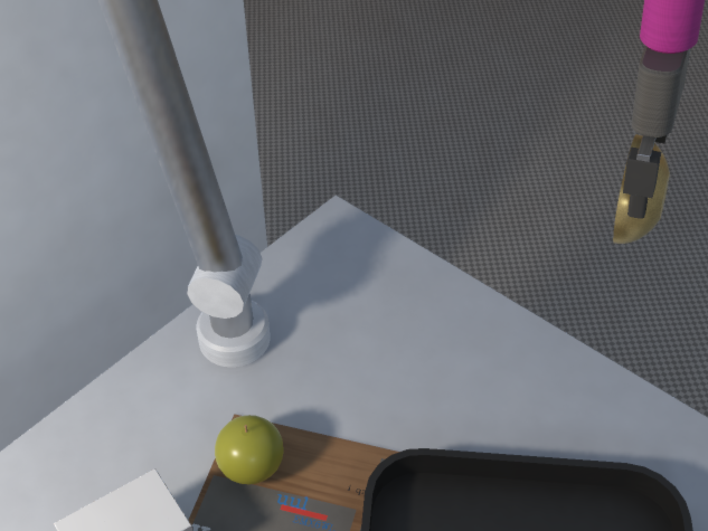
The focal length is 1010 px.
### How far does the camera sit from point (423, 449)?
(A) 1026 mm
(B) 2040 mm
(A) 1026 mm

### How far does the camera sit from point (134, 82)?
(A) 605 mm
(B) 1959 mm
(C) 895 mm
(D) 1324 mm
(C) 895 mm

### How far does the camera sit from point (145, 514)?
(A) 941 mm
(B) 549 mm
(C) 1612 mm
(A) 941 mm

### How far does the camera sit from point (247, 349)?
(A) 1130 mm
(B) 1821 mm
(A) 1130 mm

